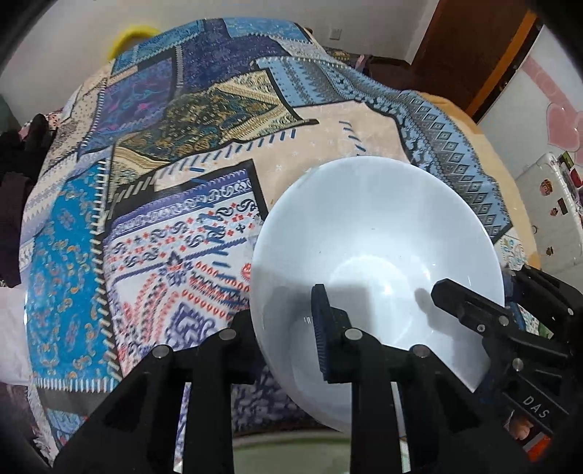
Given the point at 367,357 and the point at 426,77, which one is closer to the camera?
the point at 367,357

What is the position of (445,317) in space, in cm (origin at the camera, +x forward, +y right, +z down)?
(11.2, 9.8, 5.3)

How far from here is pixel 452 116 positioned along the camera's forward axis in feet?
0.65

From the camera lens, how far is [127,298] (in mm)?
131

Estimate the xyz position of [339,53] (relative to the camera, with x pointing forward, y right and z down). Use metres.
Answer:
(0.935, 0.269, -1.030)

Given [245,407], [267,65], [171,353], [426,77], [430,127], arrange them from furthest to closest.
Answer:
[426,77] → [267,65] → [430,127] → [245,407] → [171,353]

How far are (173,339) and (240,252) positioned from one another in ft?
0.26

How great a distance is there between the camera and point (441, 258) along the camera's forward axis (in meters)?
0.12

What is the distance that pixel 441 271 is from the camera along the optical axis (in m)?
0.12

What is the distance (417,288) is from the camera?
0.408 ft

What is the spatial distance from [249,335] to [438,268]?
0.391 feet

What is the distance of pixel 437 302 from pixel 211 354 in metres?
0.11

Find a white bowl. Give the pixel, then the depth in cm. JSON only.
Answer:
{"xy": [379, 255], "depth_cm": 13.3}

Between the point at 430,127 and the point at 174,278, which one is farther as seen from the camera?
the point at 430,127

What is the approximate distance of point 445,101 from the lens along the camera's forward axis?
8.46 inches

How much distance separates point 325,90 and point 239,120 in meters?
0.15

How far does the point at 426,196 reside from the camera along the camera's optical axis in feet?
0.37

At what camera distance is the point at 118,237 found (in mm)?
148
